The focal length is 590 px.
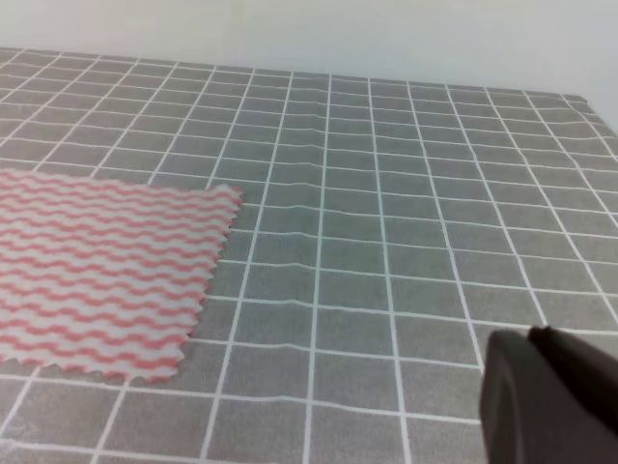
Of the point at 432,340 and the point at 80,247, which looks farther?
the point at 80,247

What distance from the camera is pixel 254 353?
32.5cm

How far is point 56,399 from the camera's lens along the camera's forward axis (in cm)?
29.1

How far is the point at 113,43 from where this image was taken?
0.721 m

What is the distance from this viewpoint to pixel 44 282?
0.363 m

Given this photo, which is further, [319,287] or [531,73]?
[531,73]

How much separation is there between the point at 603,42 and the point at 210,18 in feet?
1.524

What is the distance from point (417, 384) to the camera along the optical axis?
12.39 inches

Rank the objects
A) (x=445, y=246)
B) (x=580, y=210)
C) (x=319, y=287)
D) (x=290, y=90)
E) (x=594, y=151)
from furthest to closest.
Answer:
(x=290, y=90), (x=594, y=151), (x=580, y=210), (x=445, y=246), (x=319, y=287)

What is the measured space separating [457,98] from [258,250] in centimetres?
39.3

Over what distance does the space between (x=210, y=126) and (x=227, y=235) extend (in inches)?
7.58

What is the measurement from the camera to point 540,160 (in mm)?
559

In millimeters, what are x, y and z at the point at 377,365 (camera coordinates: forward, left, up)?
(324, -43, -64)

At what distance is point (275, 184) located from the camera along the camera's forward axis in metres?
0.487

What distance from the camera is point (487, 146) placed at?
0.579 metres

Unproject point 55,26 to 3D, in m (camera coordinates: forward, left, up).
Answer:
(0.713, 0.293, 0.267)

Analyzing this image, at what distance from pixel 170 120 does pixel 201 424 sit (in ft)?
1.217

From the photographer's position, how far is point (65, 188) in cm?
45.6

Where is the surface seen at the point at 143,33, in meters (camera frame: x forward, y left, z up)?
(0.714, 0.187, 0.260)

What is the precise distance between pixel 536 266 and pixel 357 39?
408 mm

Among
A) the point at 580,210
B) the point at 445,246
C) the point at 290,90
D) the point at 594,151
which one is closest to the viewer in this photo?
the point at 445,246

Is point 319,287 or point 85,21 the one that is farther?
point 85,21

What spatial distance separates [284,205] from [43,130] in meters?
0.245
